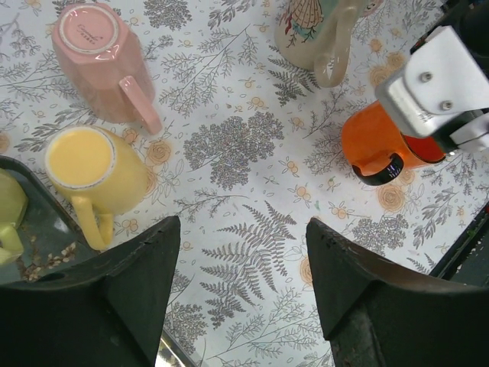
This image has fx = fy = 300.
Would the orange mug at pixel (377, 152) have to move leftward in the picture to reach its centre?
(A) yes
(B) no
A
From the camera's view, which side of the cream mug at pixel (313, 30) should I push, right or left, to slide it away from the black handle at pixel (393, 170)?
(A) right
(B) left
A
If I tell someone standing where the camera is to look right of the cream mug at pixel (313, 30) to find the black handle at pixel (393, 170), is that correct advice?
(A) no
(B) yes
B
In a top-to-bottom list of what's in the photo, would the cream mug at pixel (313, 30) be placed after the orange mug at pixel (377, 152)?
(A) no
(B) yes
A
